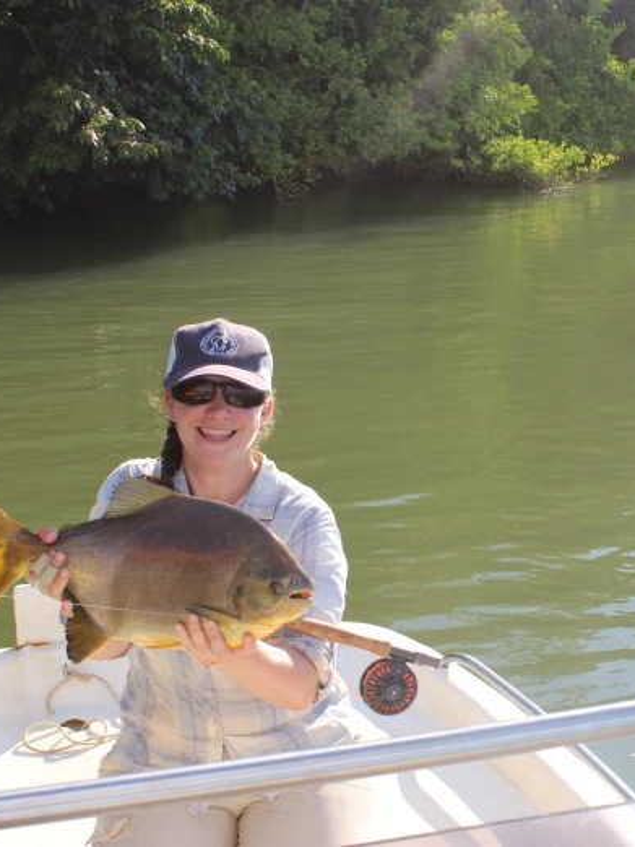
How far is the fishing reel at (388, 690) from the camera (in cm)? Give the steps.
Endpoints: (359, 686), (417, 686)
Real size ≈ 14.2 cm
Size in the image = 417 - 359 = 58 px
Focal length ≈ 1320 px
Distance from the camera = focal length · real size / size in the image = 1320 · 14.2 / 58 = 323.2 cm
